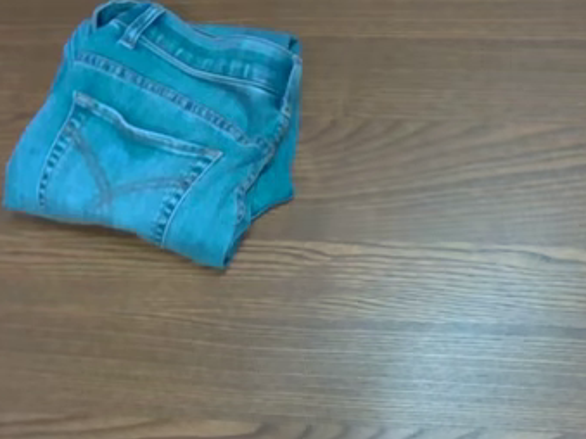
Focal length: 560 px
<question>To grab the back pocket, should the gripper move toward the right or left side of the image?
[1] right [2] left</question>
<answer>2</answer>
<question>With pixel x increasing to the right, is the back pocket's x-coordinate minus the image centre's x negative or positive?
[1] positive [2] negative</question>
<answer>2</answer>
<question>A hand reaching in from which edge of the photo is less likely to knock the jeans at (x=156, y=152), left or right?
[1] left [2] right</question>
<answer>2</answer>
